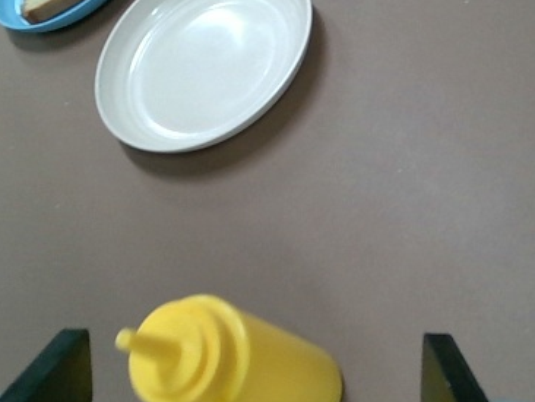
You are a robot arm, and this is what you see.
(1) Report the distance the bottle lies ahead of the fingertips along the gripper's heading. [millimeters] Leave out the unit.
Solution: 39
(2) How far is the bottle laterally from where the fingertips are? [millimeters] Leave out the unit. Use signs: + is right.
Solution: -13
